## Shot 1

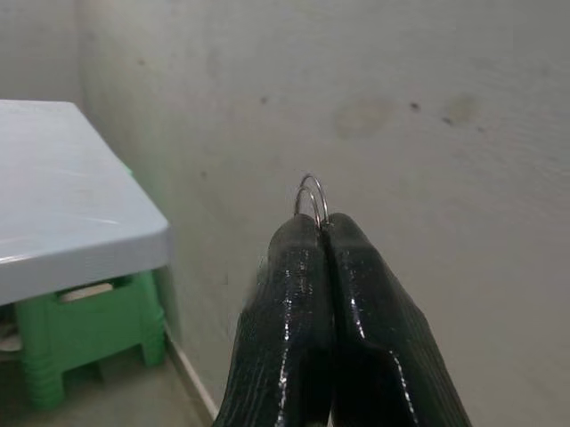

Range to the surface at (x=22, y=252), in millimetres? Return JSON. {"value_mm": 309}
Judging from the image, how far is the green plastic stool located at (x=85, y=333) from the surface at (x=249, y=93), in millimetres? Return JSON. {"value_mm": 742}
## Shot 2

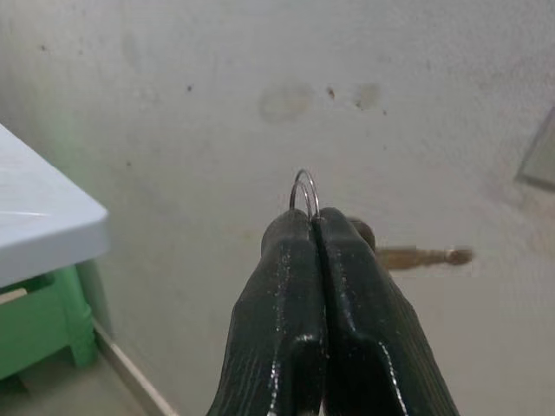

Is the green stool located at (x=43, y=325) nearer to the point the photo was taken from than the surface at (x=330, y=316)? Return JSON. {"value": false}
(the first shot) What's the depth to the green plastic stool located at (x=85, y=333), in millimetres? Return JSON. {"value_mm": 886}
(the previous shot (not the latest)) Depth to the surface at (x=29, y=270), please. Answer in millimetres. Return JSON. {"value_mm": 302}
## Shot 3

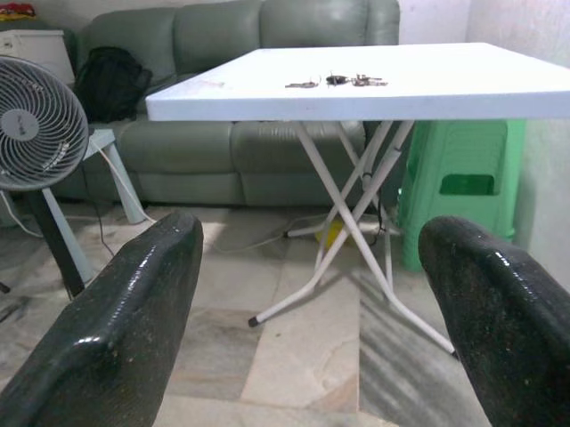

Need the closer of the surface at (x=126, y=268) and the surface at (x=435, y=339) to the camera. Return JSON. {"value": "surface at (x=126, y=268)"}
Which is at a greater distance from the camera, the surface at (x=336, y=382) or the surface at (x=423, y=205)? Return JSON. {"value": "surface at (x=423, y=205)"}
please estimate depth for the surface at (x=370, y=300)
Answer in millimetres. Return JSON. {"value_mm": 1150}
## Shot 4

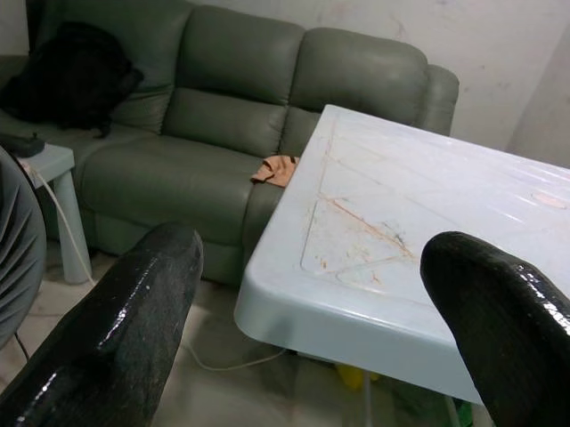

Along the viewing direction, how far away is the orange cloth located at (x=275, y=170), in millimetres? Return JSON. {"value_mm": 1154}
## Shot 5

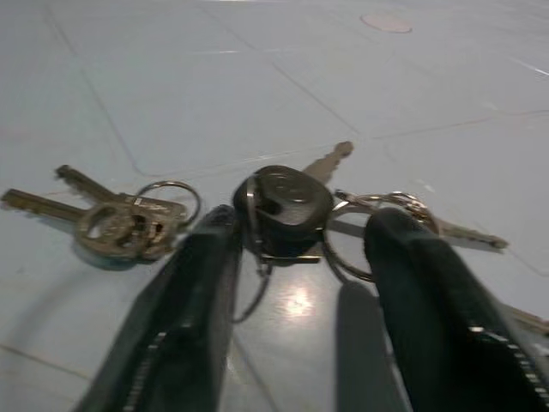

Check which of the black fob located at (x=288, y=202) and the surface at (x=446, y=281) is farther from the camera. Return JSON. {"value": "black fob located at (x=288, y=202)"}
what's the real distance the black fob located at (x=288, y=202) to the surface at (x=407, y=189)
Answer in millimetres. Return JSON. {"value_mm": 56}
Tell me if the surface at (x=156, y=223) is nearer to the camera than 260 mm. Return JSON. {"value": true}
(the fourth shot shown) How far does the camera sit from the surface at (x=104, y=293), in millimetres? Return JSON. {"value_mm": 65}
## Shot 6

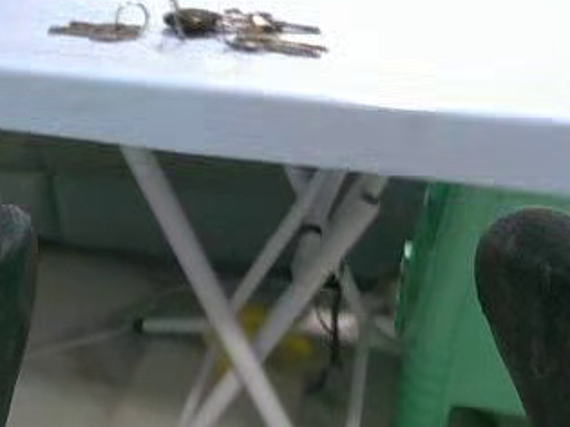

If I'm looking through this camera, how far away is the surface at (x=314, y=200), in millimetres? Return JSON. {"value_mm": 941}
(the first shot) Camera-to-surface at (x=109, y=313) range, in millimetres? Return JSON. {"value_mm": 906}
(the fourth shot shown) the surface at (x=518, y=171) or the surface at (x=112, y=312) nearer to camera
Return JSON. {"value": "surface at (x=112, y=312)"}
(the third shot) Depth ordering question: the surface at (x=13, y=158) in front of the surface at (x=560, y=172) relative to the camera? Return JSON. {"value": true}
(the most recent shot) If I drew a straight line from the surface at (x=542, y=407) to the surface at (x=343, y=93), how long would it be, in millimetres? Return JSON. {"value_mm": 326}
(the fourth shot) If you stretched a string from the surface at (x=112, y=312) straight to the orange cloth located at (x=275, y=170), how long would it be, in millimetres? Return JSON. {"value_mm": 1103}
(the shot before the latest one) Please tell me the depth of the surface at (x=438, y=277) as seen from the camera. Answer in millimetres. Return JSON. {"value_mm": 67}
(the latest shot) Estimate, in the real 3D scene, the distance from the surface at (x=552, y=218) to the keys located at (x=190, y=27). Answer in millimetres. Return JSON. {"value_mm": 424}
